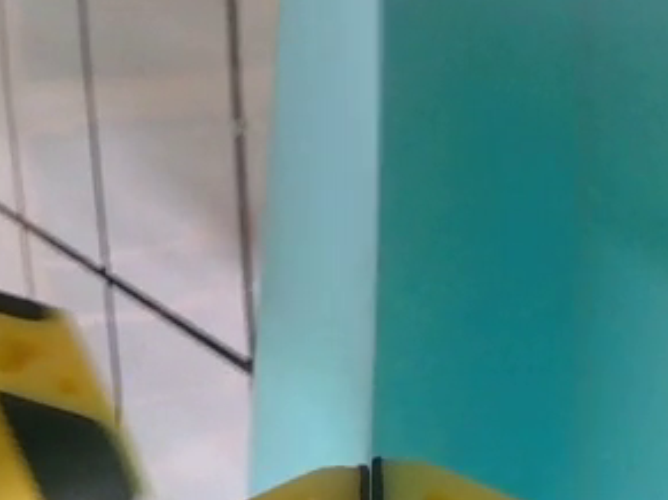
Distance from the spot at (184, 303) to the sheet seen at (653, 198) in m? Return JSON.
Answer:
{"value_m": 0.159}
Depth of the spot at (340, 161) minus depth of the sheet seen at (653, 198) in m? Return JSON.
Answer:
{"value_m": 0.048}
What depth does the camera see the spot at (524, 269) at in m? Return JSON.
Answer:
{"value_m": 0.142}
